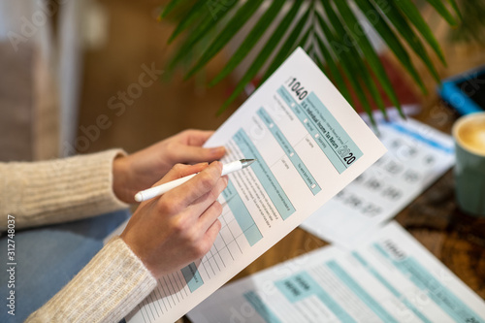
Input: How far apart are pixel (221, 2) and the white pen located at (182, 179) in real space, point to point? (in mm) Number only.
Output: 281
Input: Does the paper on table located at (384, 183) lie farther from the camera than the white pen located at (182, 179)?
Output: yes
Input: What is the Euclidean distance between pixel (430, 257) and the paper on table located at (384, 183)? (in mm) Number only.
Output: 148
